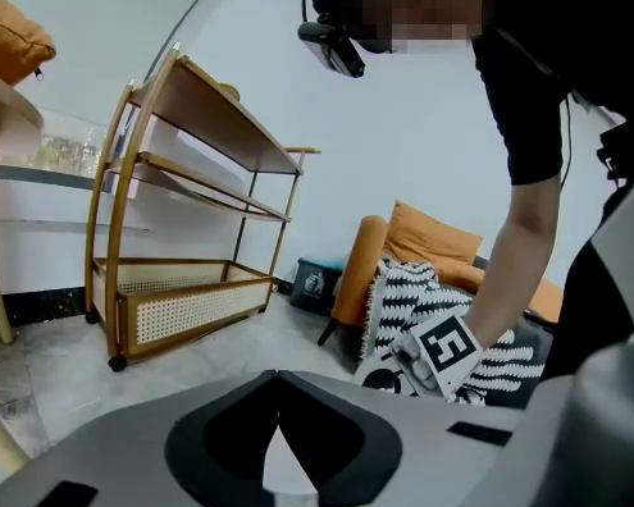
> Would the spot at pixel [296, 109] be farther from the viewpoint than the spot at pixel [114, 172]?
yep
> Depth comparison between the spot at pixel [300, 236] and the spot at pixel [324, 293]: which is farther? Tell me briefly.
That would be the spot at pixel [300, 236].
> Could you estimate how far the spot at pixel [122, 132] is from the camera? Tell me briefly.
0.451 metres from the camera.
